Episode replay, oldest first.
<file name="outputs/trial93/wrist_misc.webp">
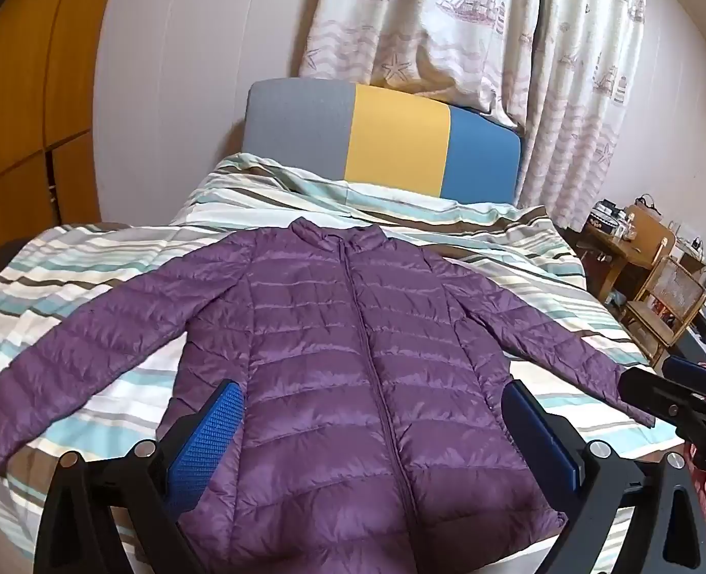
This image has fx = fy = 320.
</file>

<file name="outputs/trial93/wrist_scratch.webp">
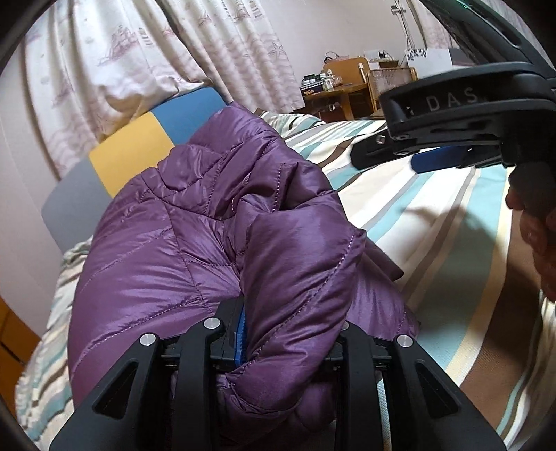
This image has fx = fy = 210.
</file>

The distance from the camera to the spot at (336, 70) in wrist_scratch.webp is 151.2 cm.
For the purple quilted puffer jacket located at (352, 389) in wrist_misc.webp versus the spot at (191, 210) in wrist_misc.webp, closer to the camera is the purple quilted puffer jacket located at (352, 389) in wrist_misc.webp.
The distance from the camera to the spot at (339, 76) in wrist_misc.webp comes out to 108.0 cm.
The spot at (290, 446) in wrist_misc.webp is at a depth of 24.4 cm.
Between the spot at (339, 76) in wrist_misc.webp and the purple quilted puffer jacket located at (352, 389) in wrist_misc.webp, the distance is 123.4 cm.
